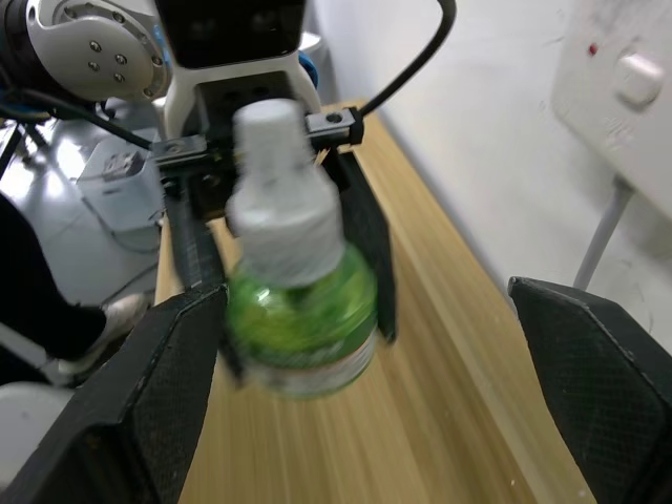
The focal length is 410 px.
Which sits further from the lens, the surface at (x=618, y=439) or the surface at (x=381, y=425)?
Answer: The surface at (x=381, y=425) is further.
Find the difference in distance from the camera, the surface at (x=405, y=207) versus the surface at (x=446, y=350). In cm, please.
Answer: Roughly 11.8 centimetres farther from the camera.
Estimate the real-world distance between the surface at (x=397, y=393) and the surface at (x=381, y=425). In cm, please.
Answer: About 2.5 centimetres apart.
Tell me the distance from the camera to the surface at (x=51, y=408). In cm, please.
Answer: About 33.2 centimetres.
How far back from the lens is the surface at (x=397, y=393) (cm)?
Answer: Its depth is about 27.7 centimetres.
